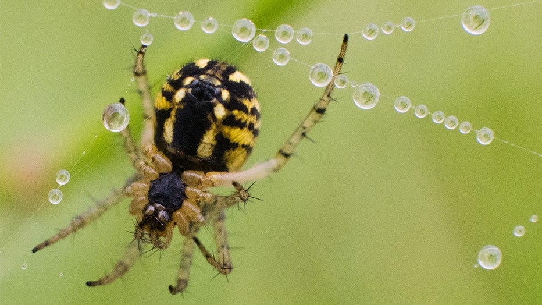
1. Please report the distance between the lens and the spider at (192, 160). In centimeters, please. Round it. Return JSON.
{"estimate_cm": 3}
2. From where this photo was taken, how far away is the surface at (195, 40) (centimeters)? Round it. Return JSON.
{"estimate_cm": 3}
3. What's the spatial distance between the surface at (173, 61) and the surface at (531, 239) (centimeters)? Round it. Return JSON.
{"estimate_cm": 2}
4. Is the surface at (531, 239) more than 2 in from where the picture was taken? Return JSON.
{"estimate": false}
